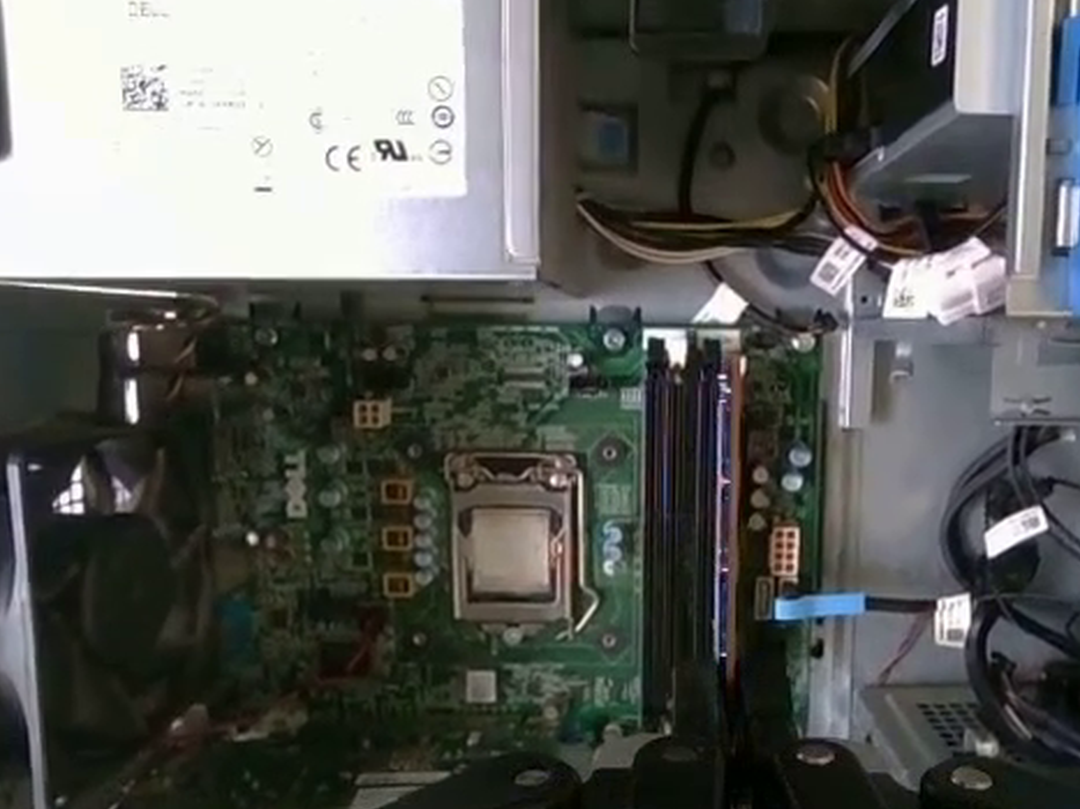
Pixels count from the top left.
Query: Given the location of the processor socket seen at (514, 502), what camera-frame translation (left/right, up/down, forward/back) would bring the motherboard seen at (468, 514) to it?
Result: Right: 1.8 cm / up: 0.4 cm / forward: 0.1 cm
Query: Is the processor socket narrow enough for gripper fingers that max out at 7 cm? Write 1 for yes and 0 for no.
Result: 1
